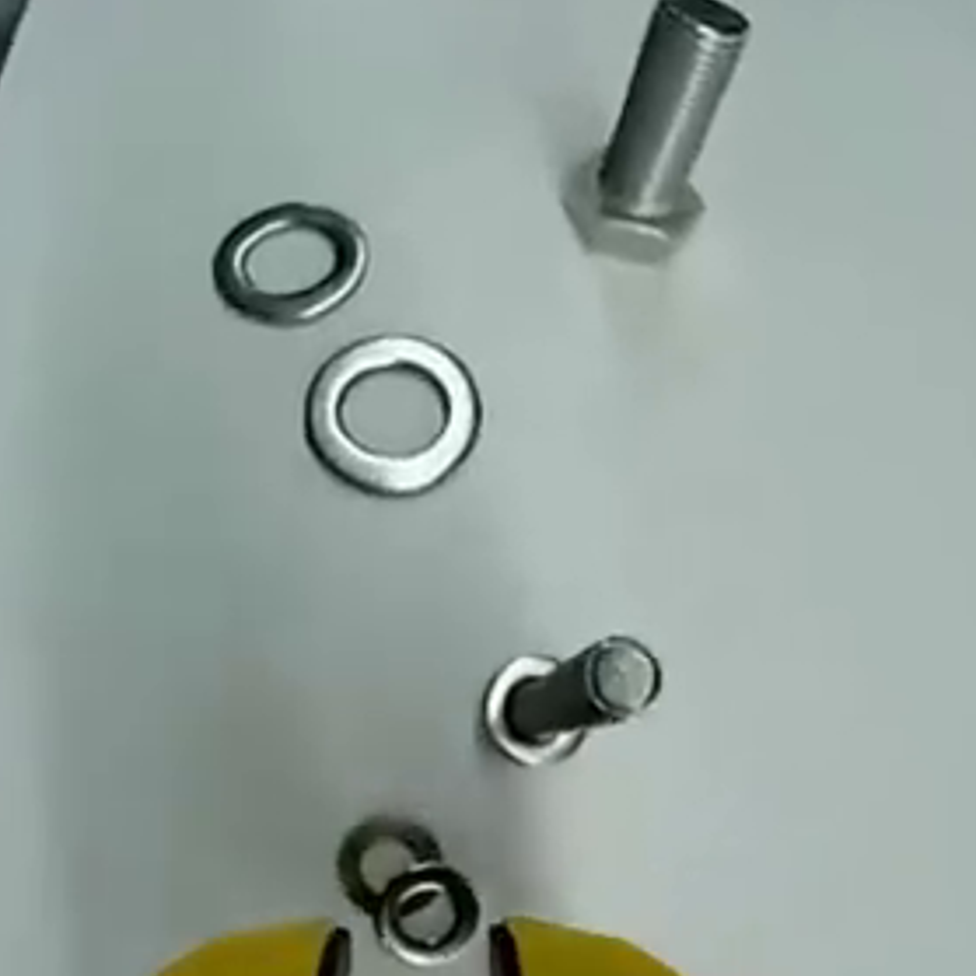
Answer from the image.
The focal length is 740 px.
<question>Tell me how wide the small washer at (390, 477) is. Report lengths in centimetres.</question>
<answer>approximately 3.6 cm</answer>
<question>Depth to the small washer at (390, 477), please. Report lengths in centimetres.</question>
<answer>approximately 14.7 cm</answer>
